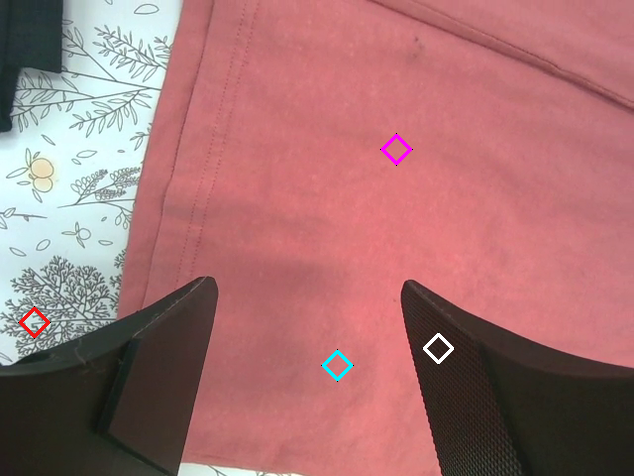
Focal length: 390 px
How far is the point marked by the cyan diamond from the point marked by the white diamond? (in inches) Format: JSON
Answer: {"value_in": 4.8}
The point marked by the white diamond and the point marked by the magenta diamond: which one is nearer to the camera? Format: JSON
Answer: {"value": "point marked by the white diamond"}
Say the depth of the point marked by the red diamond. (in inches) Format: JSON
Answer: {"value_in": 7.6}
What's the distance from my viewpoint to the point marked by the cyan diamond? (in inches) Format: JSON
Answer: {"value_in": 8.6}
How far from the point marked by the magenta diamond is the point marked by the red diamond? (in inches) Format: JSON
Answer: {"value_in": 8.2}
